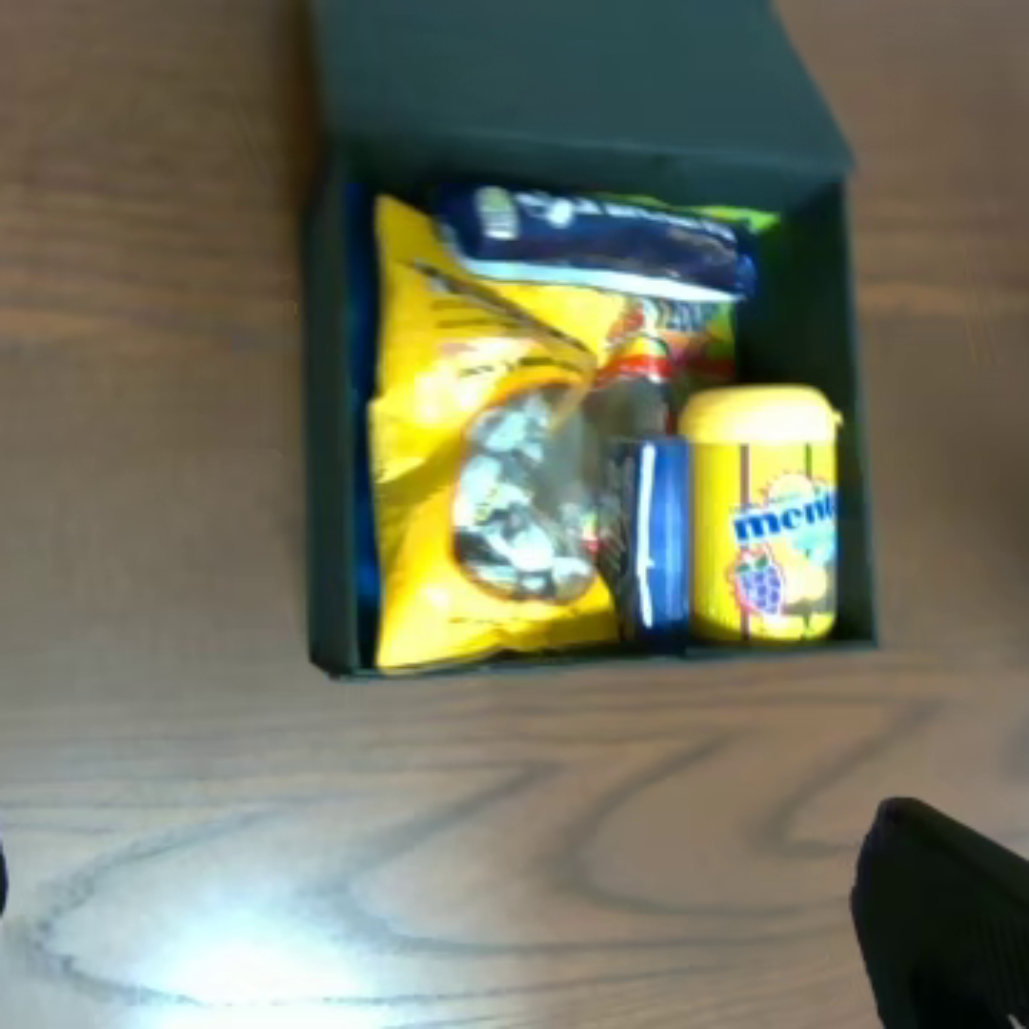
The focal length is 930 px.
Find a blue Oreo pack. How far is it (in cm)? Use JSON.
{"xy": [524, 232], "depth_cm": 31.8}
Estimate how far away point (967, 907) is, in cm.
7.7
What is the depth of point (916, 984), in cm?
8.5
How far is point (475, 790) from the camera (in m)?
0.375
